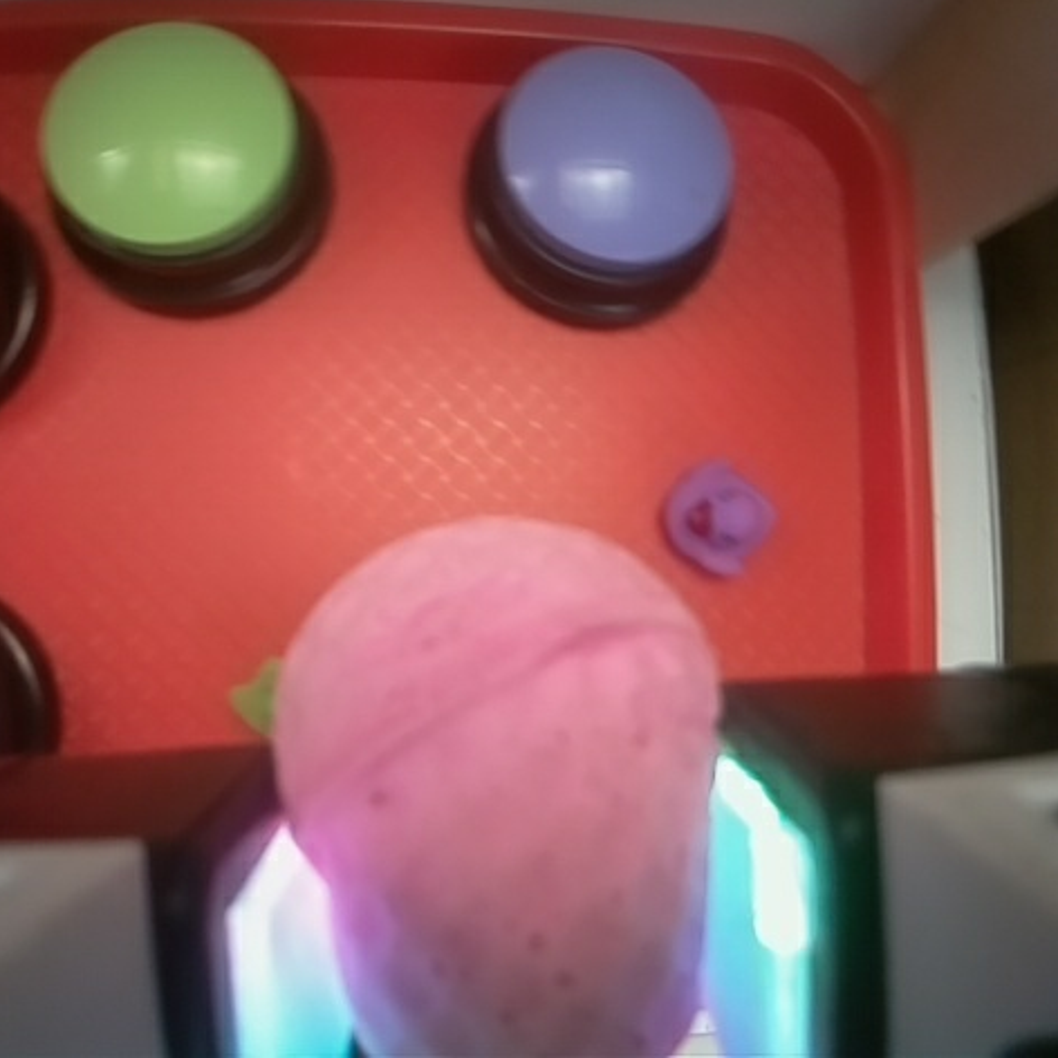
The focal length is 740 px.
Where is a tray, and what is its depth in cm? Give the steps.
Position in the image: (180, 476)
Edges: (30, 377), (917, 339)
Size in the image = √((917 − 30)² + (377 − 339)²) = 888 px
Real size ≈ 29.3 cm
Depth = focal length × real size ÷ size in the image = 740 × 29.3 ÷ 888 = 24.4 cm
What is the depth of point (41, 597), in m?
0.220
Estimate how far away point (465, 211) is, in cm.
24.2
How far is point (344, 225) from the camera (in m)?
0.240
